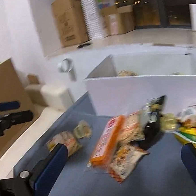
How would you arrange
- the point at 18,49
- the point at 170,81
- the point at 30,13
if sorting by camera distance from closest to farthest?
the point at 170,81, the point at 30,13, the point at 18,49

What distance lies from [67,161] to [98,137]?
97 millimetres

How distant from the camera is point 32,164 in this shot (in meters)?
0.308

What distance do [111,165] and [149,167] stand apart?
73 millimetres

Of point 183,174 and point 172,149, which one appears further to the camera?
point 172,149

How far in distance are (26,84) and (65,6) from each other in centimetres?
94.9

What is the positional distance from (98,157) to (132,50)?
456 mm

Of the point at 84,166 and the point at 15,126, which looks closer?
the point at 84,166

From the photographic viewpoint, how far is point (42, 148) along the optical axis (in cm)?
34.8

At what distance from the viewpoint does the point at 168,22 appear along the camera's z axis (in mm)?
811

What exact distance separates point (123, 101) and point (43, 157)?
254 mm

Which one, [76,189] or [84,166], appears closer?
[76,189]

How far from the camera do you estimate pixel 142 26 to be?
94.2 cm

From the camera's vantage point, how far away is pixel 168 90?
26.5cm

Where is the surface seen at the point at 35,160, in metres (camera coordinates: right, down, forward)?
(-0.176, 0.163, 0.317)

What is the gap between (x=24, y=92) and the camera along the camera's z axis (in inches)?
34.09

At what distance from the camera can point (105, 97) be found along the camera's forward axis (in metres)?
0.345

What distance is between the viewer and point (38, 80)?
3.956 feet

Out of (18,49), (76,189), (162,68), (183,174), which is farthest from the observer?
(18,49)

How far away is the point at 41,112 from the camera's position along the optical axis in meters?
1.041

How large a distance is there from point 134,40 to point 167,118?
1.453 feet

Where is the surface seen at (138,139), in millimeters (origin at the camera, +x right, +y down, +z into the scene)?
(74, 78, 242)

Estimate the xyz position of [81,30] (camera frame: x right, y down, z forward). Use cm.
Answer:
(-13.1, -46.4, 87.3)
